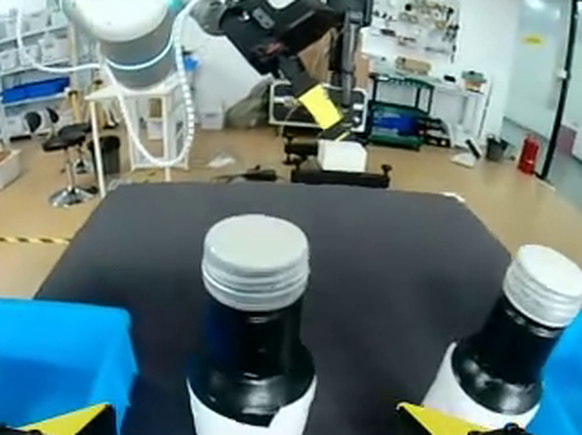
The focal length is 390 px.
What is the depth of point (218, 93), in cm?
379.6
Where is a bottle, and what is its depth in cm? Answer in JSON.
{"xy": [251, 370], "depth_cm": 15.5}
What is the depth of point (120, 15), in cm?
34.7
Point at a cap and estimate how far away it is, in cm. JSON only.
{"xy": [254, 265], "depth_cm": 13.0}
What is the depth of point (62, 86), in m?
3.246
